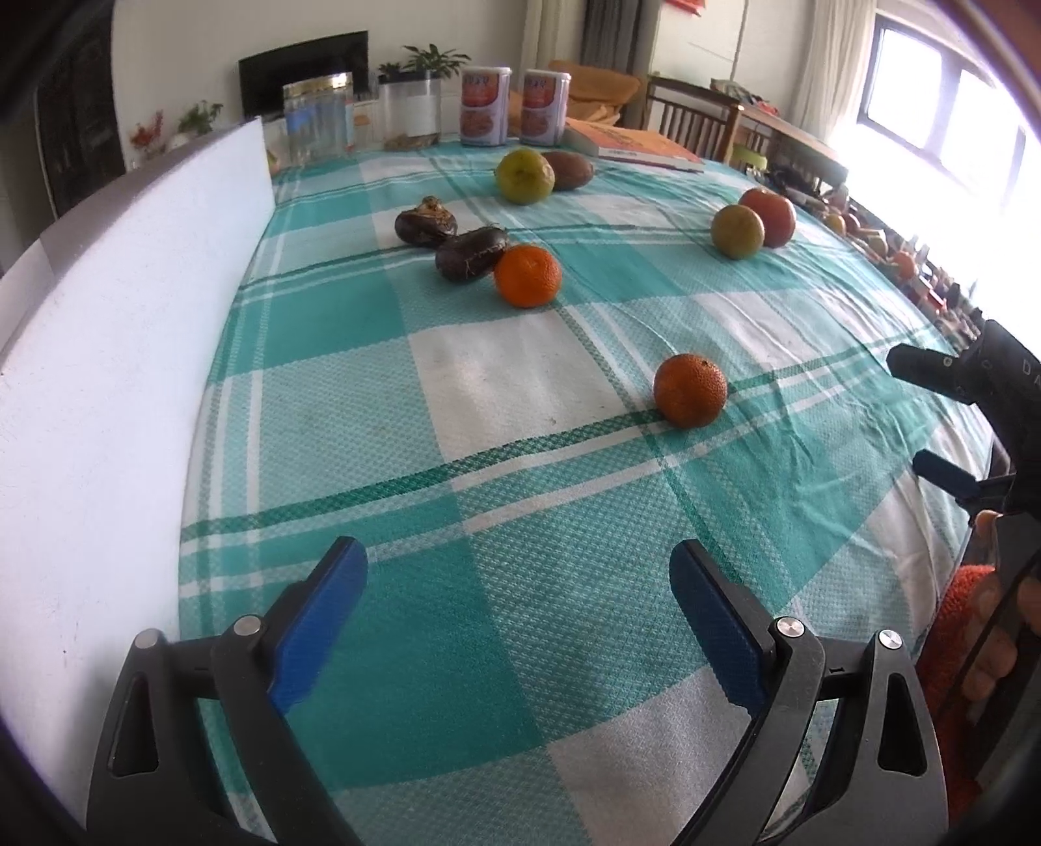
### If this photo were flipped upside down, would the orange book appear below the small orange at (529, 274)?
Yes.

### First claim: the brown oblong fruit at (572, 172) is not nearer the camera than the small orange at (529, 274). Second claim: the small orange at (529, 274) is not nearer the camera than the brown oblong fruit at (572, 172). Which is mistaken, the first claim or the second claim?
The second claim.

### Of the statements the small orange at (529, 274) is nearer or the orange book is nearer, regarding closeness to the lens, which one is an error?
The orange book is nearer.

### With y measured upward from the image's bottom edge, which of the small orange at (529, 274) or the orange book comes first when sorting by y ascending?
The small orange.

